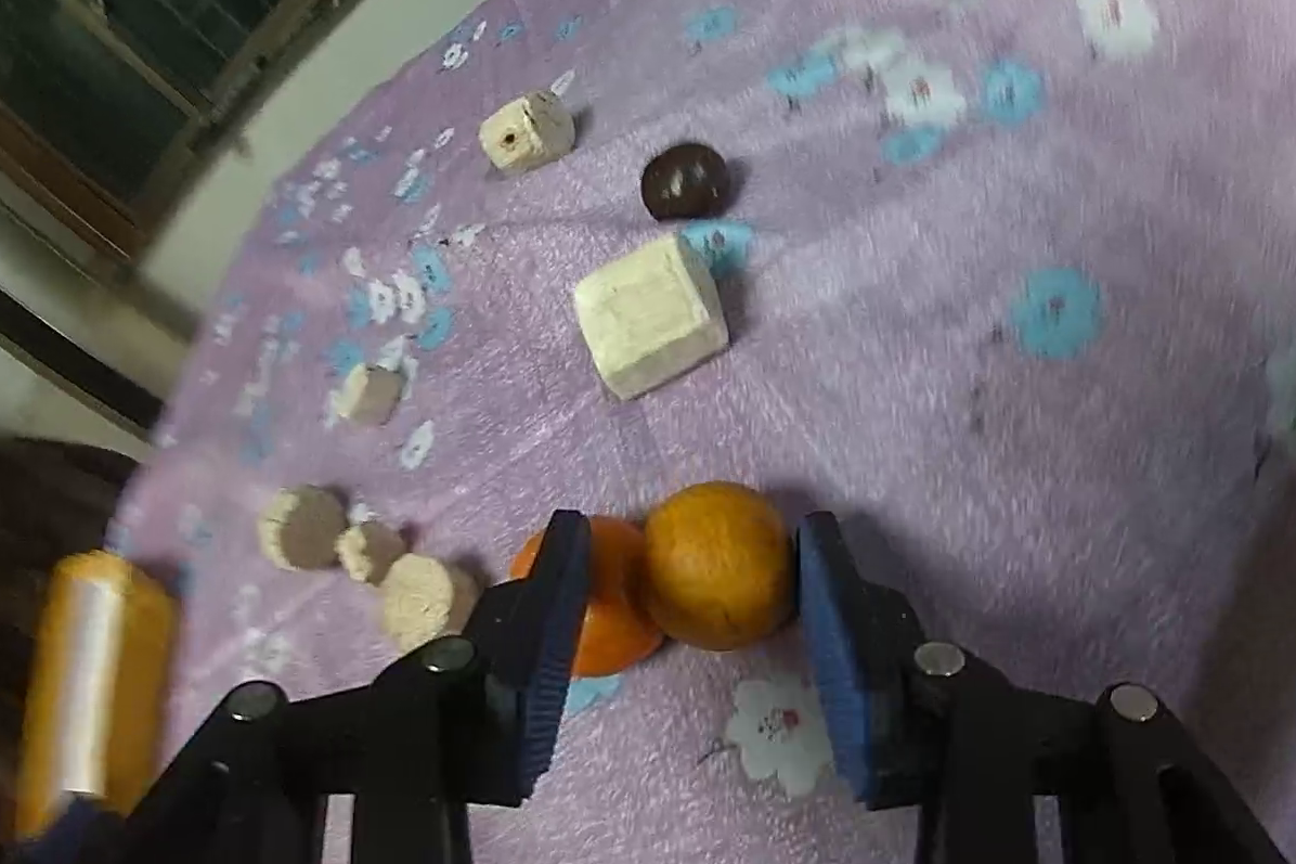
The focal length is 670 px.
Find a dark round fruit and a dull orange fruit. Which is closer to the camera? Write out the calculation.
Dark round fruit: at (687, 177), depth: about 19.1 cm
Dull orange fruit: at (717, 558), depth: about 11.0 cm
Compare the depths: 11.0 < 19.1
Answer: dull orange fruit
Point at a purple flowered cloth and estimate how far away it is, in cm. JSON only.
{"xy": [1139, 245], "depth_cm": 11.8}
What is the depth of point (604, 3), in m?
0.355
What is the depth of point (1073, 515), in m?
0.103
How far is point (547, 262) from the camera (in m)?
0.214
